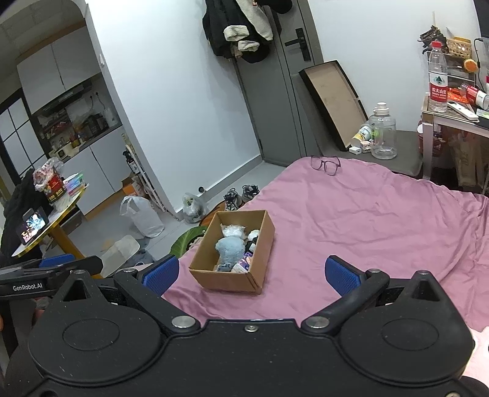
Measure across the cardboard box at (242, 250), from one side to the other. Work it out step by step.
Physical span ≈ 17.8 cm
Edges: (201, 241), (268, 257)
Span in pixels = sqrt((268 - 201)^2 + (257 - 241)^2) = 69 px
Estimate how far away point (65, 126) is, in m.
1.977
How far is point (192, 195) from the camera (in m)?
1.565
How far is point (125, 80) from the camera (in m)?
1.115
